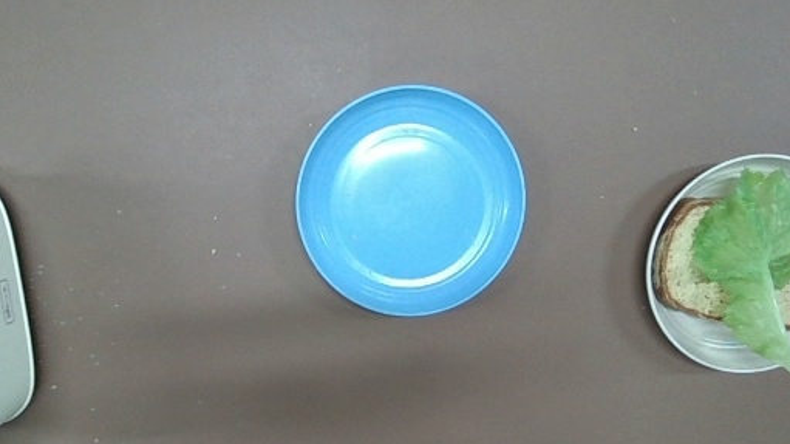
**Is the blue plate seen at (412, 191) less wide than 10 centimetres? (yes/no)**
no

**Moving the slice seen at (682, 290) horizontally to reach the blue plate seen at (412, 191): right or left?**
left

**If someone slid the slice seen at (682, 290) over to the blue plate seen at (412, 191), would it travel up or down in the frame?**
up

